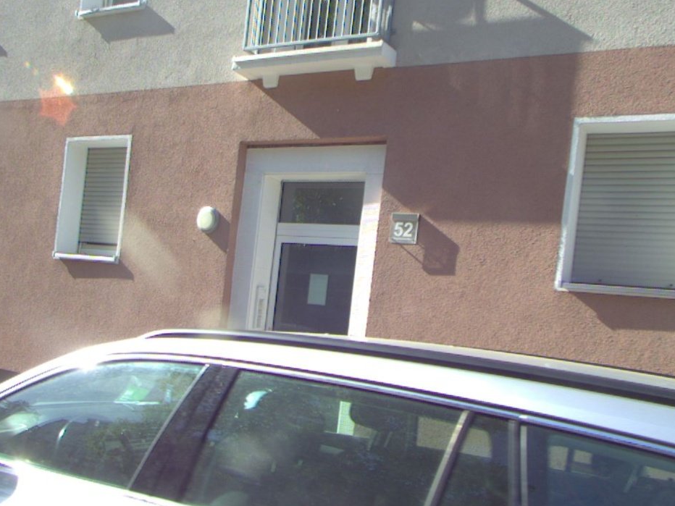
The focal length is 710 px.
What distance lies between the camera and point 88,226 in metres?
8.76

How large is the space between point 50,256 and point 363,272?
4.17m

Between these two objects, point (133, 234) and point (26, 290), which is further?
point (26, 290)

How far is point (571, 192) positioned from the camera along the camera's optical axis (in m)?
5.85

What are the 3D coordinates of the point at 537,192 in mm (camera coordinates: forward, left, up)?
(5991, -1609, 459)

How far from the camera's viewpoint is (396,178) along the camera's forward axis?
21.6 feet

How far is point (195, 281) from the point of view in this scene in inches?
295

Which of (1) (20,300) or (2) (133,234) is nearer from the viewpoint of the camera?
(2) (133,234)

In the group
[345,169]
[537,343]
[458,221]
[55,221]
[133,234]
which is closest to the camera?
[537,343]

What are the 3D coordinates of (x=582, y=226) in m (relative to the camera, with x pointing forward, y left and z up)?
(6.11, -2.03, 0.20)

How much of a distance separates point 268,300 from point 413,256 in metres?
1.84

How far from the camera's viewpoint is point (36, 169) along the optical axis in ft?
29.1

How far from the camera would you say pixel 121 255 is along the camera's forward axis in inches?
316

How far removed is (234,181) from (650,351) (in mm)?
4176

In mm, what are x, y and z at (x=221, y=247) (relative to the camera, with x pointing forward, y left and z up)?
(7382, 1208, 54)

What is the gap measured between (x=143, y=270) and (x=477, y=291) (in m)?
3.78

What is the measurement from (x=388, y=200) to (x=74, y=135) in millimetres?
4215

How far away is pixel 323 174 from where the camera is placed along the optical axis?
7094 mm

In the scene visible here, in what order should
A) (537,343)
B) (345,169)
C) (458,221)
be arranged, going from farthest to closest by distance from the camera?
(345,169) → (458,221) → (537,343)

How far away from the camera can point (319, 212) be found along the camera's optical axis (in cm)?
746

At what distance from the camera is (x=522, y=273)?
592cm

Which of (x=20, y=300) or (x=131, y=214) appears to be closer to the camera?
(x=131, y=214)

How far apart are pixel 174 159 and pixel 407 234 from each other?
2.90 meters
